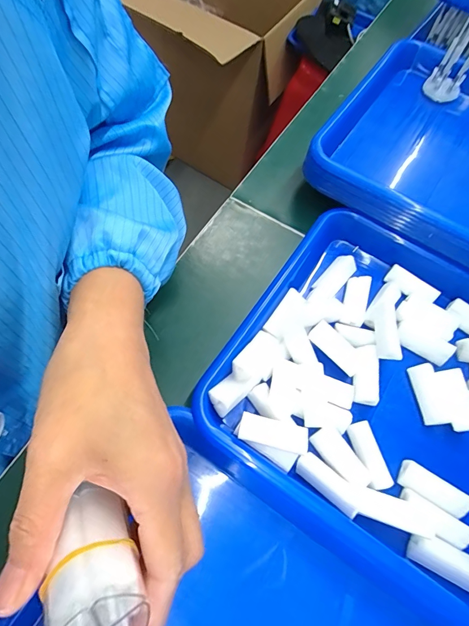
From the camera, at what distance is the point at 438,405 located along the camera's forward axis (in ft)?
0.994

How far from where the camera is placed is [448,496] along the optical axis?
0.269 meters

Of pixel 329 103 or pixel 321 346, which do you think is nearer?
pixel 321 346

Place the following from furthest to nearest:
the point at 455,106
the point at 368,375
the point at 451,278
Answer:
the point at 455,106 → the point at 451,278 → the point at 368,375

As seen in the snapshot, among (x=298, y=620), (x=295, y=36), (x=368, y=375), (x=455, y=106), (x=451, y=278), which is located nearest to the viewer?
(x=298, y=620)

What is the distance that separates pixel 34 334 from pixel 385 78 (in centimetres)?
46.8

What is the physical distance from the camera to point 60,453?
0.528 feet

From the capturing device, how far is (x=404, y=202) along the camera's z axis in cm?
32.9

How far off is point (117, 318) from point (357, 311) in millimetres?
212

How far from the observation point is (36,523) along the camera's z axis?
0.155 meters

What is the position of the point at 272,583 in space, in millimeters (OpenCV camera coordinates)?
(24, 175, 250)

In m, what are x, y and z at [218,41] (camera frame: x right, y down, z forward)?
(-0.044, -0.707, 0.956)

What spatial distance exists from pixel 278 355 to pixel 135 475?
158 mm

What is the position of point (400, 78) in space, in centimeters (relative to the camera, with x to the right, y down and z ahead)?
(19.9, -28.3, 45.6)

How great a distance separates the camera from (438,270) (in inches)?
13.75

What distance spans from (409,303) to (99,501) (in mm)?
283

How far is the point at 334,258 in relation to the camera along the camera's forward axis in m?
0.354

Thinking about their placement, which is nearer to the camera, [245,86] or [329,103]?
[329,103]

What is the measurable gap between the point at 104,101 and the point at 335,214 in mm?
220

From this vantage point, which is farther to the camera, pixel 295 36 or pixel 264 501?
pixel 295 36

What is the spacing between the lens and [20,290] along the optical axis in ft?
0.639

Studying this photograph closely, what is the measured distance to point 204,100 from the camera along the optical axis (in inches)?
44.14

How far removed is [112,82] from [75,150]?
7.9 cm
